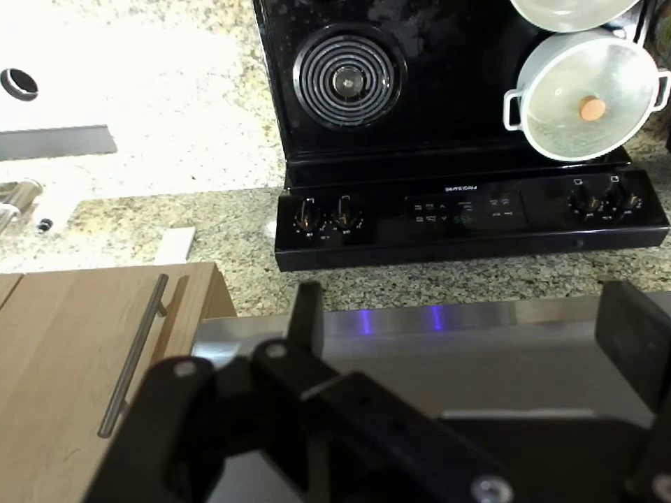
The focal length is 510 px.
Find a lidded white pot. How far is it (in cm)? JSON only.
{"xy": [560, 119], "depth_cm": 99.1}
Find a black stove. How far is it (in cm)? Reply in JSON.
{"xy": [434, 91], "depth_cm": 105.4}
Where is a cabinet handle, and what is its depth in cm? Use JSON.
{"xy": [135, 356], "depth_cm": 53.2}
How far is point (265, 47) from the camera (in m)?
0.98
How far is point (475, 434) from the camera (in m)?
0.09
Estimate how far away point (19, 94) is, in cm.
123.3
